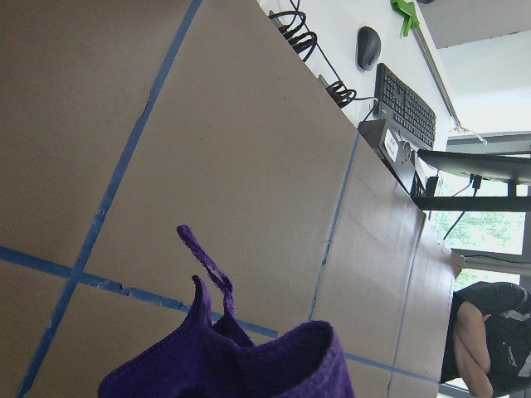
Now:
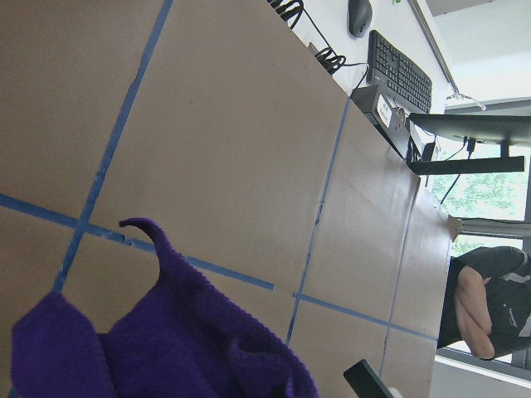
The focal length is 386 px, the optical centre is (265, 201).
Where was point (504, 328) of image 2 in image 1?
[503, 367]
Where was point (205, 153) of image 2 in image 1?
[212, 192]
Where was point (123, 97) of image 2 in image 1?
[128, 133]
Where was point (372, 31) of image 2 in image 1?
[379, 64]
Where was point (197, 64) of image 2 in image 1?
[209, 98]
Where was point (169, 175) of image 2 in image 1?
[174, 216]
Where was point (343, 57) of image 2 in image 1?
[353, 91]
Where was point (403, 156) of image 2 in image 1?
[408, 191]
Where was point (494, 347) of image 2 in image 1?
[493, 387]
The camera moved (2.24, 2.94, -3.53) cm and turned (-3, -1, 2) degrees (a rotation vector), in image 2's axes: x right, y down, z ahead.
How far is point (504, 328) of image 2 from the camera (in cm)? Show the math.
Same point in image 1: (503, 367)
Lens distortion: small
With the camera's turn undone = (503, 367) rotated by (3, 1, -2) degrees = (513, 337)
Shift in x = 513 - 504 = 9 px, too small to triangulate
Estimated depth ≈ 174.4 cm
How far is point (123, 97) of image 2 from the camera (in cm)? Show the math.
Same point in image 1: (128, 133)
Lens distortion: small
With the camera's turn undone = (128, 133) rotated by (3, 1, -2) degrees = (132, 117)
Shift in y = 117 - 97 = 20 px
Pixels from centre = 117 - 201 = -84 px
Depth = (focal length · move down - pixels from centre · move ahead) / shift = (386 · 2.94 - (-84) · (-3.53)) / 20 = (1134.84 - 296.52) / 20 = 838.32 / 20 = 41.9 cm
